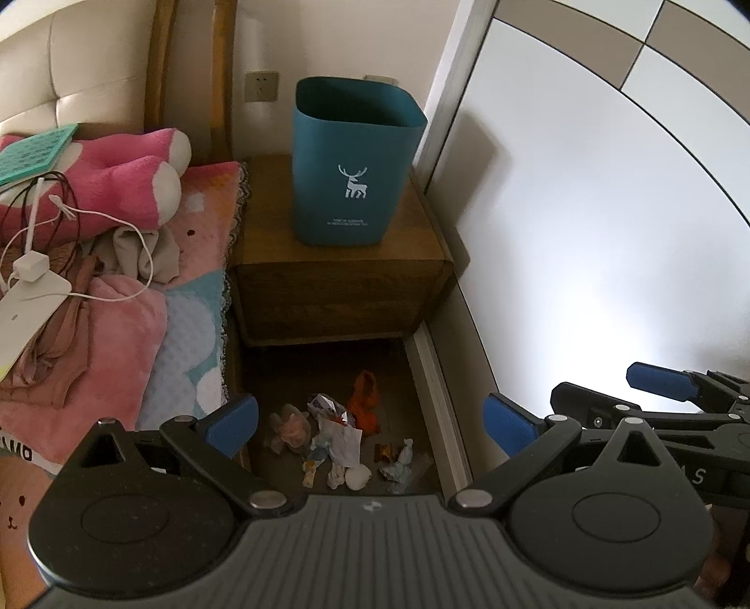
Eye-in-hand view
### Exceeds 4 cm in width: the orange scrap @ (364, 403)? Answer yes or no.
Yes.

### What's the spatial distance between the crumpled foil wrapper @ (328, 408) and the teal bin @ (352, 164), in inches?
24.7

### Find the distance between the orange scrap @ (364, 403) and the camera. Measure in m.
0.943

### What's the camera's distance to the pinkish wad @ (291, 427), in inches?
32.4

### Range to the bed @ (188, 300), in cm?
52.9

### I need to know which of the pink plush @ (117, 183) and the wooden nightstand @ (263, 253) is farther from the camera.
wooden nightstand

